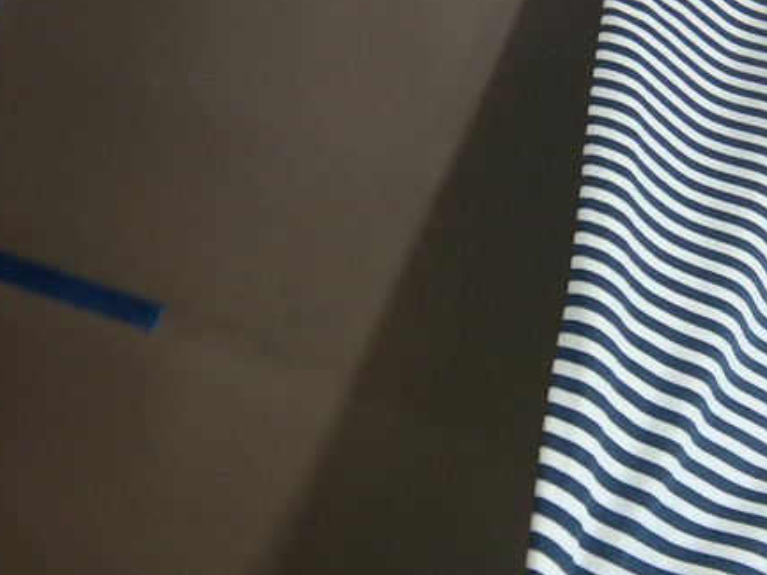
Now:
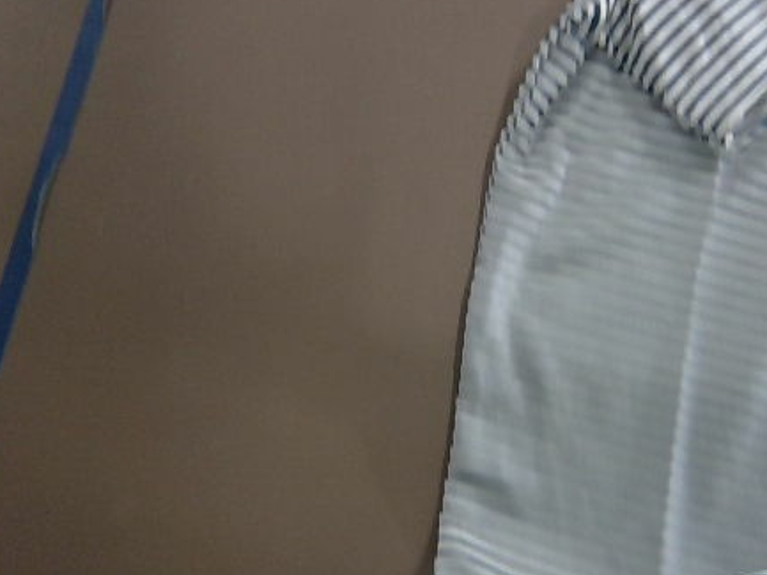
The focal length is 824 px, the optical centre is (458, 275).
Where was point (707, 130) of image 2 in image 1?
out of view
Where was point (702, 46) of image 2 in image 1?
out of view
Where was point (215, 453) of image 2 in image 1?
[270, 18]
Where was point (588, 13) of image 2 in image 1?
out of view
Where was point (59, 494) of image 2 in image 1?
[95, 47]
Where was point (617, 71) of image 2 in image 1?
out of view
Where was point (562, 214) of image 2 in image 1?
out of view
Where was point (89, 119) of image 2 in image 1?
out of view
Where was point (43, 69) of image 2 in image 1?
out of view
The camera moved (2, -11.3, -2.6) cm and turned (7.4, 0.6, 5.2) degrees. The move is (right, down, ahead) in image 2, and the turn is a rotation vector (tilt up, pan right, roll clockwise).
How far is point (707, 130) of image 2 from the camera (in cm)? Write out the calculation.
Same point in image 1: out of view, so can't triangulate
Depth ~ 33.3 cm
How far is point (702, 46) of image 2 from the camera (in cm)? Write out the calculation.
Same point in image 1: out of view, so can't triangulate
Depth ~ 33.8 cm
